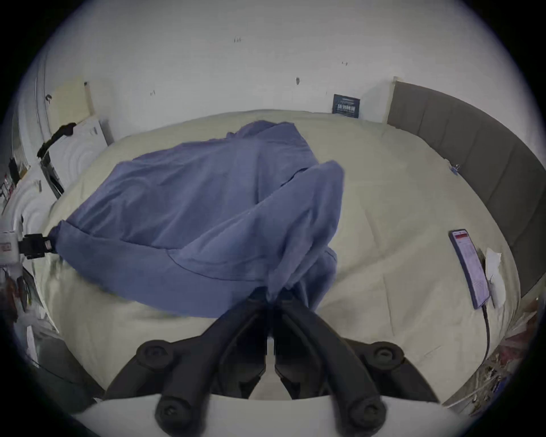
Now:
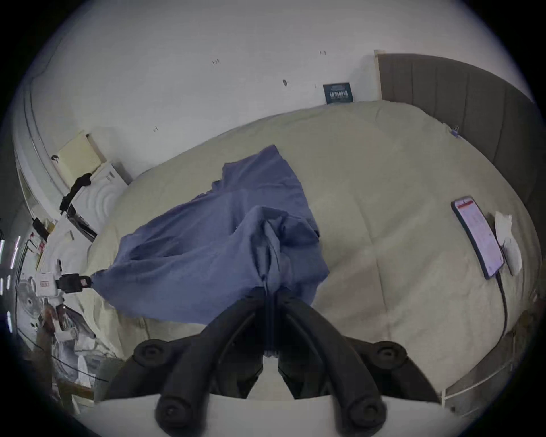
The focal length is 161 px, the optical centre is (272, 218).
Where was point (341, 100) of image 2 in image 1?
[347, 113]
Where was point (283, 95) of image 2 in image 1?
[292, 92]
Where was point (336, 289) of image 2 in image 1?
[340, 303]
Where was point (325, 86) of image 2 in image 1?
[336, 96]
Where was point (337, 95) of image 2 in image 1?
[345, 108]
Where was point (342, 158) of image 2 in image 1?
[348, 163]
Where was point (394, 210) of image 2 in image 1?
[399, 226]
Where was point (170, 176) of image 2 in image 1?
[154, 143]
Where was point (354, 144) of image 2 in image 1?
[360, 154]
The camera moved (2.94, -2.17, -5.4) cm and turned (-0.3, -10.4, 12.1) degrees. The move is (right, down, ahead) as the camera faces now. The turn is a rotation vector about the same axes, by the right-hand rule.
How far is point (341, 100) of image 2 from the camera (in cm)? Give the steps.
Match in image 1: (347, 113)
Lens distortion: too large to triangulate
Depth: about 77.1 cm
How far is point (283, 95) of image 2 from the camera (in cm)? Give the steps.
Match in image 1: (292, 92)
Lens distortion: too large to triangulate
Depth: about 78.8 cm
